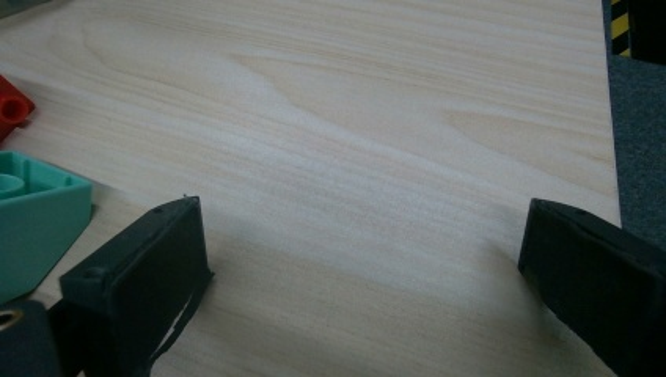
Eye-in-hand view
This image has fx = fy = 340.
depth of the teal brick seen at <36, 212>	8.7 centimetres
viewer distance to the point at <446, 222>	10.5 centimetres
viewer distance to the point at <489, 355>	8.7 centimetres
the point at <536, 106>–the teal brick seen at <36, 212> distance	16.1 centimetres
depth of the point at <432, 40>	14.2 centimetres
Distance (the point at <607, 129>, the point at <330, 344>)	12.1 centimetres
the point at <330, 344> z distance from camera	8.9 centimetres
range the point at <432, 40> to the point at <489, 355>	11.9 centimetres
